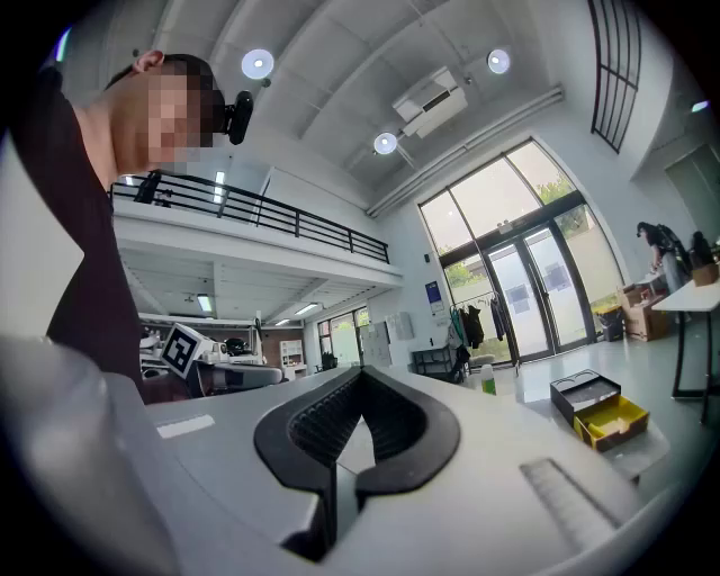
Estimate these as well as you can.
1. How far away does the spot at [461, 179] sit from the point where this was shot? [meters] Tell me briefly.
The spot at [461, 179] lies at roughly 3.61m from the camera.
2. Report the depth value at the spot at [386, 275]. [meters] Answer in a sentence.
As far as I can tell, the spot at [386, 275] is 3.95m from the camera.
3. Determine whether the spot at [432, 374] is positioned farther from the camera than the spot at [213, 235].
yep
4. What depth would a depth sensor at the camera report for the spot at [354, 213]? [meters] Answer in a sentence.
From the viewpoint of this photo, the spot at [354, 213] is 4.51m away.
